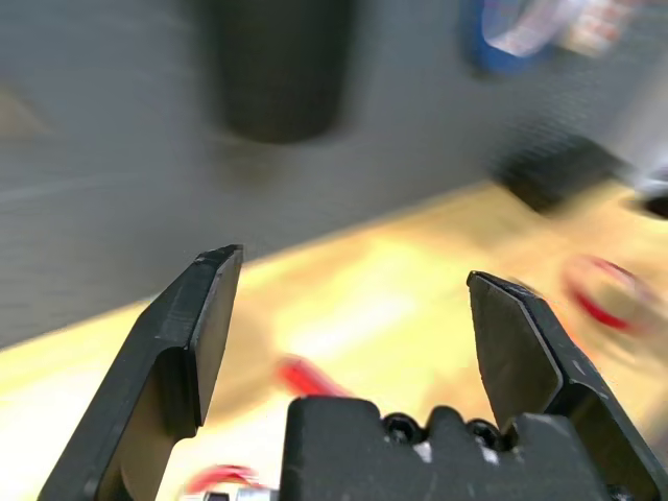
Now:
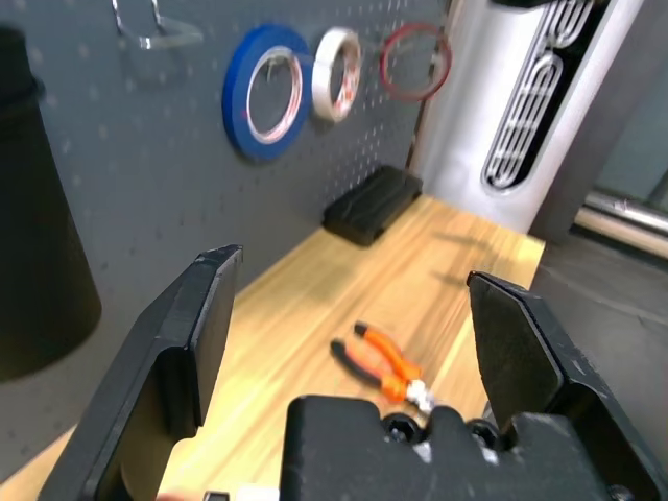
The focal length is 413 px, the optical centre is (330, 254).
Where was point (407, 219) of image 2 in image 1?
[590, 196]
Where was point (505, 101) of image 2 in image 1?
out of view
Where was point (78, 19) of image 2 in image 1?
out of view
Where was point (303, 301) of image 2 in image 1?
[462, 243]
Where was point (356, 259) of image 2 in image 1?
[526, 220]
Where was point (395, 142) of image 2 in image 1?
[596, 111]
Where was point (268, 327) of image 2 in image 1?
[423, 257]
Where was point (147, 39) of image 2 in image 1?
out of view
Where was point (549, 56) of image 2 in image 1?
out of view
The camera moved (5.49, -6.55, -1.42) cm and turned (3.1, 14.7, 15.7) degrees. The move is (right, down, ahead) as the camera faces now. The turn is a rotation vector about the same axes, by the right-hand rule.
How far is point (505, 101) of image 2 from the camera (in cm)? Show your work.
In image 1: out of view, so can't triangulate
Estimated depth ~ 82.6 cm
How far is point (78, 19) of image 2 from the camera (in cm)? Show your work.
In image 1: out of view, so can't triangulate
Estimated depth ~ 22.5 cm
